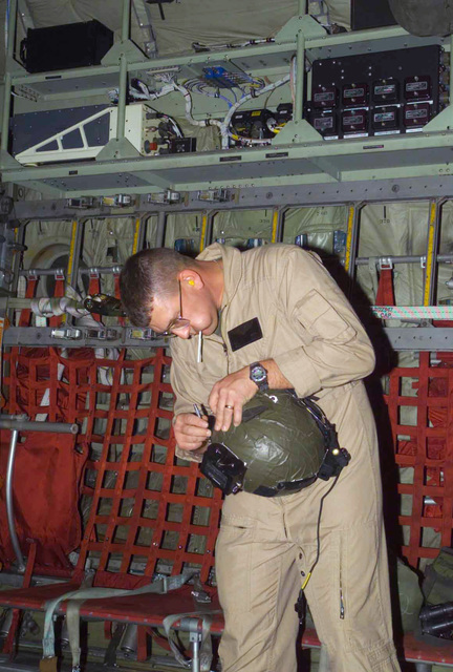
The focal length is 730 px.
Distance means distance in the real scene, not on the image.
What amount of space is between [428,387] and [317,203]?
5.38 ft

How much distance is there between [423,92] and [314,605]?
3.65 meters

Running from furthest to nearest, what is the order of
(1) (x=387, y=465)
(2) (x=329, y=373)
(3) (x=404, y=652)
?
(1) (x=387, y=465), (3) (x=404, y=652), (2) (x=329, y=373)

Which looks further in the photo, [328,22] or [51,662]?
[328,22]

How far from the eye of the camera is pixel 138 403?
20.9 feet

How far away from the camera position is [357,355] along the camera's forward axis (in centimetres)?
270

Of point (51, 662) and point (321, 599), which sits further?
point (51, 662)

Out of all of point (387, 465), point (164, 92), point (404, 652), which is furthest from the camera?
point (164, 92)

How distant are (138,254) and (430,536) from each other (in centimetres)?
354

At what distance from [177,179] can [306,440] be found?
3.81 m

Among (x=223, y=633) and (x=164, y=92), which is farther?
(x=164, y=92)

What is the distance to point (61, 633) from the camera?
17.4 ft

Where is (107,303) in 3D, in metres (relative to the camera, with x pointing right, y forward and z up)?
(-0.88, 5.38, 0.24)

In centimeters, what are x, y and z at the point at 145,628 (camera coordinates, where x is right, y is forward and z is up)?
(-55, 490, -196)

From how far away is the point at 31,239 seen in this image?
7148 mm

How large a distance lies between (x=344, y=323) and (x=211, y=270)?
640mm

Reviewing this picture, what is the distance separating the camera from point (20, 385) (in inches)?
245

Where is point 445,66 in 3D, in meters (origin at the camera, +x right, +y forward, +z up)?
(1.59, 5.29, 1.96)

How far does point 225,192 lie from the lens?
586 cm

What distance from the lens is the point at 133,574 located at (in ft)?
17.2

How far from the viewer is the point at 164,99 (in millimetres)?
6758

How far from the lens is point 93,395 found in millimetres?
5977

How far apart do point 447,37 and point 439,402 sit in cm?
255
